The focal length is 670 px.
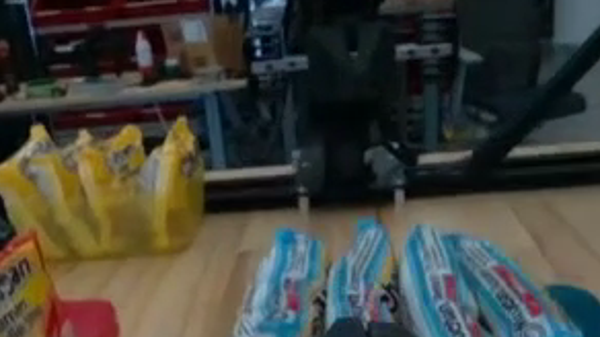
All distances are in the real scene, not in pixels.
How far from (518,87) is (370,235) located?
11.847ft

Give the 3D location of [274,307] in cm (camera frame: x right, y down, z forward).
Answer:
(-1.1, 6.2, 29.0)

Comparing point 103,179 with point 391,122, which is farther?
point 391,122

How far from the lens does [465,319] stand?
27.2 centimetres

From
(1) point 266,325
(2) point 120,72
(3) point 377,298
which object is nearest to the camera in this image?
(1) point 266,325

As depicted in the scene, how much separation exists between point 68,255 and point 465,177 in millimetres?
438

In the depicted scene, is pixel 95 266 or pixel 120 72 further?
pixel 120 72

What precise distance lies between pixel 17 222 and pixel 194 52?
2595mm

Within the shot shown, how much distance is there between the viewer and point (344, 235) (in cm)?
66.7

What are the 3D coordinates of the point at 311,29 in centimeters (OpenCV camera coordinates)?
(1.0, -11.4, 57.1)

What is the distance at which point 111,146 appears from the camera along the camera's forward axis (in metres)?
0.674

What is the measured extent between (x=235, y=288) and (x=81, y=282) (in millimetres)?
152

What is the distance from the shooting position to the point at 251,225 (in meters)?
0.721

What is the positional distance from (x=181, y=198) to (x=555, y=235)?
1.191 ft

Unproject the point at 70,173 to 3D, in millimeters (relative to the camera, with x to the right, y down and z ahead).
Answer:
(-221, 6, 648)

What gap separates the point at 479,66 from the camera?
3.677 meters

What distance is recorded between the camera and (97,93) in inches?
119.11

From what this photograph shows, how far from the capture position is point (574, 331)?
0.250 meters

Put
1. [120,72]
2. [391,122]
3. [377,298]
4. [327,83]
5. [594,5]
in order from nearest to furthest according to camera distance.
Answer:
1. [377,298]
2. [327,83]
3. [391,122]
4. [120,72]
5. [594,5]

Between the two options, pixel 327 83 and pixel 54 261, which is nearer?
pixel 327 83

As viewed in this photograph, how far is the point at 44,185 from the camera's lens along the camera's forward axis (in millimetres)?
645

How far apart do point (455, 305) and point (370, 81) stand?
0.305 m

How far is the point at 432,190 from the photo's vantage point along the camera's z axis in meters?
0.759
